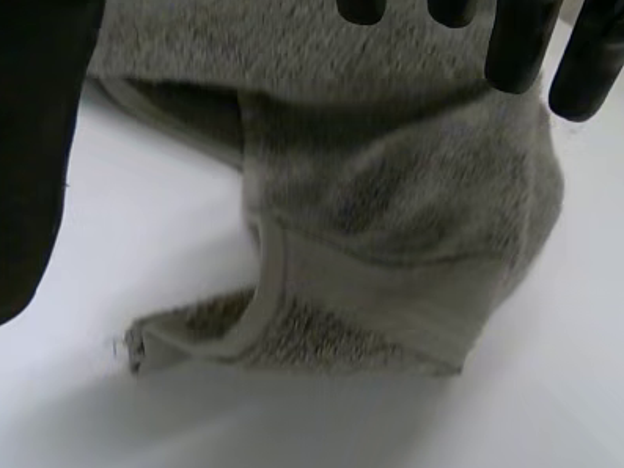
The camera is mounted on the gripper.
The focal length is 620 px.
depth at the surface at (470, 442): 28.0 centimeters
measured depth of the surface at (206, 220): 31.7 centimeters
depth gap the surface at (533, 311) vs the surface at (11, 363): 10.1 centimeters
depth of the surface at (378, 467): 26.1 centimeters
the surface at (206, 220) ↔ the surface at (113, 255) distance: 5.0 centimeters
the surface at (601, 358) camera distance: 33.7 centimeters
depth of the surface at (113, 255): 29.1 centimeters
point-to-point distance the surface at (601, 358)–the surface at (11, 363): 29.5 centimeters
